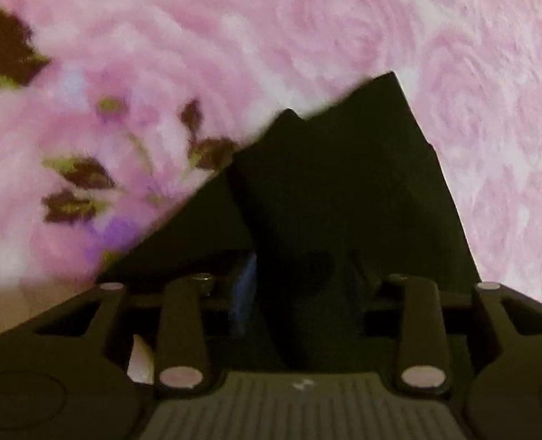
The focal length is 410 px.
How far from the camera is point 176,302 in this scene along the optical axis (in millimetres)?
91

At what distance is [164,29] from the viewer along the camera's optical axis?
0.483ft

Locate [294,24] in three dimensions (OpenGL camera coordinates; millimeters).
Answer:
(10, 95, -186)

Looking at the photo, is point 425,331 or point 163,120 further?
point 163,120

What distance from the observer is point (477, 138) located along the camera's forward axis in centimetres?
29.9

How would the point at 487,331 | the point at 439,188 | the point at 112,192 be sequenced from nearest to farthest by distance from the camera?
the point at 487,331, the point at 112,192, the point at 439,188

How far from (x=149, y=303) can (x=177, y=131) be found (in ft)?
0.265

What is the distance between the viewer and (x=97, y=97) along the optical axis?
0.135 meters

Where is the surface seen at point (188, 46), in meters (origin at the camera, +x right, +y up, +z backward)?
(-0.035, 0.069, -0.154)

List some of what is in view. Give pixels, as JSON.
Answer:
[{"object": "black garment", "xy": [344, 182]}]

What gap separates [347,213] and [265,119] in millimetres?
60

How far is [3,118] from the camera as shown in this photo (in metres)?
0.116

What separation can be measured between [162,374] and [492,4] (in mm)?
423

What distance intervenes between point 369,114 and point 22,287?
18.4 centimetres

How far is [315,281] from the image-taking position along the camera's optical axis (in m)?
0.184

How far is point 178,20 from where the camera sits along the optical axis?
0.493 feet

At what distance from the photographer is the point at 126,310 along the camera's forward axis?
9.2cm

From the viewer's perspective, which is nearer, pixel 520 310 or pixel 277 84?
pixel 520 310
